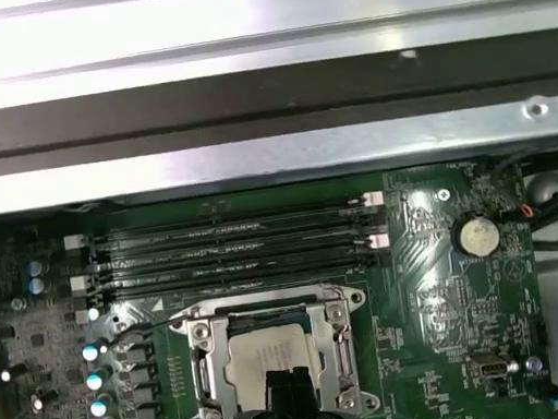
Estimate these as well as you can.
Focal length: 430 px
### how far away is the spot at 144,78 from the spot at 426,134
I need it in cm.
21.4

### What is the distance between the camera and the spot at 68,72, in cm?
24.9

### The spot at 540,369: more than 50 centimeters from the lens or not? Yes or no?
No.

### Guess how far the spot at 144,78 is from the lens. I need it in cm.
25.2

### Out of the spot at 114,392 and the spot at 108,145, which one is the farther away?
spot at 114,392

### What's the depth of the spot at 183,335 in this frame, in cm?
22.2

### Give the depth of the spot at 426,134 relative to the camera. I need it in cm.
7.7

